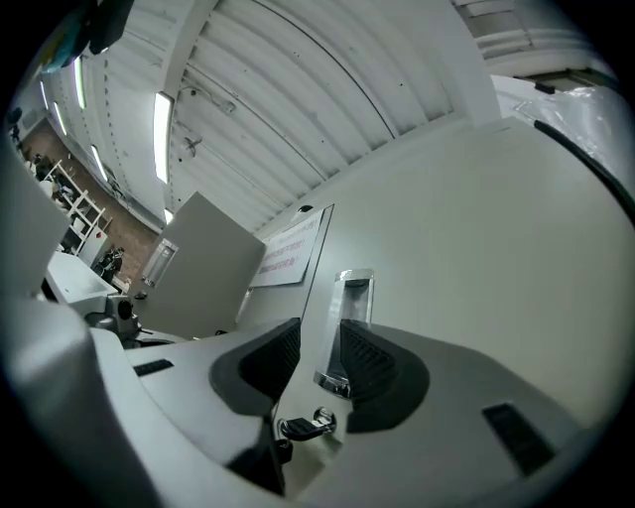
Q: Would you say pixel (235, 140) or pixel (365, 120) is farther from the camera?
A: pixel (235, 140)
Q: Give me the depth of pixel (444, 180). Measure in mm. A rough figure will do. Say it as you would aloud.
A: one hundred twenty-seven millimetres
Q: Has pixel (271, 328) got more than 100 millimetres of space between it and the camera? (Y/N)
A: N
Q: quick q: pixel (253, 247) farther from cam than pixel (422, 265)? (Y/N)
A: Y
